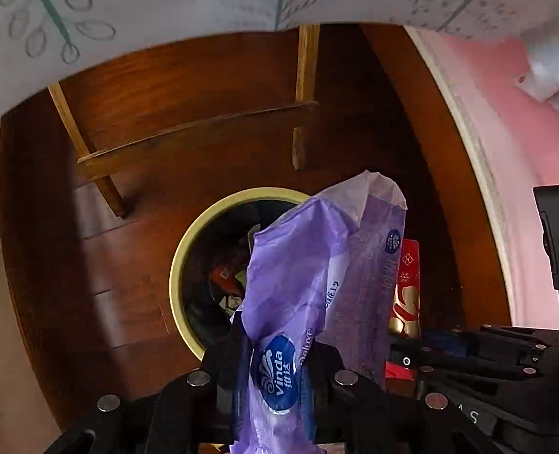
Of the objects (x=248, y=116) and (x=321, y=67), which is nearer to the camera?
(x=248, y=116)

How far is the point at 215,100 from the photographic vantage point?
64.1 centimetres

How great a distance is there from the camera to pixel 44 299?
19.75 inches

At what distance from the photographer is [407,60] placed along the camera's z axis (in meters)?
0.51

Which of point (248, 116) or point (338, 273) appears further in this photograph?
point (248, 116)

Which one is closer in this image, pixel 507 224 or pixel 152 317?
pixel 507 224

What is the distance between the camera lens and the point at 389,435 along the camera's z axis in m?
0.05

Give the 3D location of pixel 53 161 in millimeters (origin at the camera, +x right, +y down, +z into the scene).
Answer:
(-544, -172, 552)

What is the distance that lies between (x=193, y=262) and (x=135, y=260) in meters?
0.27

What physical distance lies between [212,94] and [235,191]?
249mm

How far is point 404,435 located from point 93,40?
174mm

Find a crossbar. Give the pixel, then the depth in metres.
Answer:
[186, 132], 0.450 metres

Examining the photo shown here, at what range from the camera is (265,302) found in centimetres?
10.0

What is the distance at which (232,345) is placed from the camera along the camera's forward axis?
0.10 m

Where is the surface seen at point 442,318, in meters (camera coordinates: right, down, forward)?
(0.406, 0.217, 0.625)

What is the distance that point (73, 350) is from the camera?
505 millimetres

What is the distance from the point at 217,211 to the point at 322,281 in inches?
10.55

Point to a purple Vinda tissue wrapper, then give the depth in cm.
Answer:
[297,267], 10.2 cm

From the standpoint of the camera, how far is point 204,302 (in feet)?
1.52
